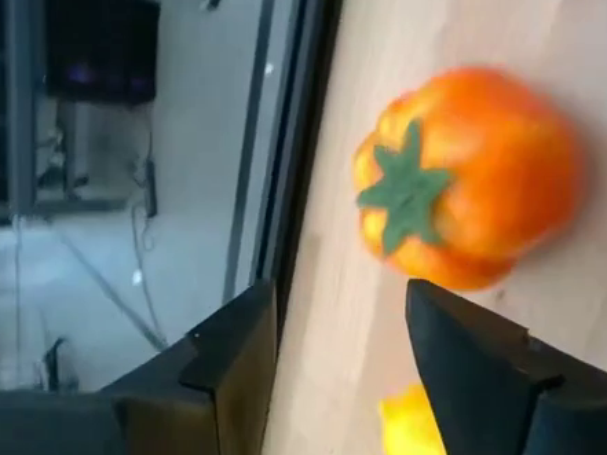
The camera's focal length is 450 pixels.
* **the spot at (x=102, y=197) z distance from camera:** 2.633 metres
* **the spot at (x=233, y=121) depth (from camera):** 1.707 metres
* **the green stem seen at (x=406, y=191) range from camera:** 0.150 metres
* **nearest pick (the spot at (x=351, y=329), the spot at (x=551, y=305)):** the spot at (x=551, y=305)
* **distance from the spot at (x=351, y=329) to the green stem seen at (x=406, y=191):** 0.125 metres
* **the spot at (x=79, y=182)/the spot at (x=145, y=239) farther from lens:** the spot at (x=79, y=182)
